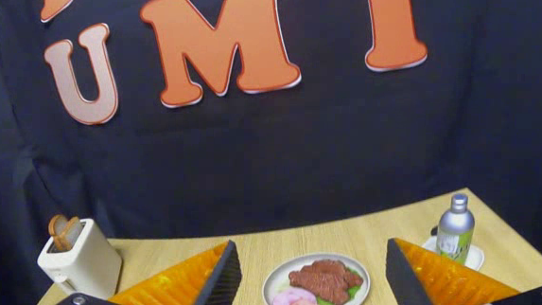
Guess how far the point at (x=133, y=256) is from the lens. Give it in inches. -> 29.9 inches
closer one? the point at (x=70, y=260) / the point at (x=527, y=134) -> The point at (x=70, y=260)
Quick one: the point at (x=435, y=15) nearer the lens than the point at (x=95, y=85)? Write 1 for yes and 0 for no. -> 1
Estimate depth: the point at (x=465, y=88). Give it in inches. -> 25.7 inches
What's the z-distance of the point at (x=365, y=241) from the camera? Give it in inches. -> 24.9 inches
Any idea how far the point at (x=527, y=134) is from the point at (x=95, y=85)? Give it in inches. -> 49.4 inches
Calculate the distance from the point at (x=435, y=15) to the point at (x=465, y=88). Give it in inches. -> 9.0 inches
